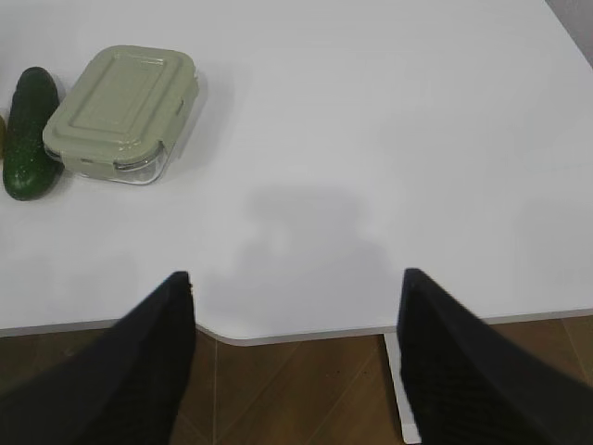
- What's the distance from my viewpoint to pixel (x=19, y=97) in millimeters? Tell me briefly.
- I'd say 431 millimeters.
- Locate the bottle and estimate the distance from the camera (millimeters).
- The camera can't see the bottle from here.
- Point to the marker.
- No marker in view, so I can't say.
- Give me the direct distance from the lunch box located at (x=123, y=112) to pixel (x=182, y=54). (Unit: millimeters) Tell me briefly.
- 85 millimeters or so.
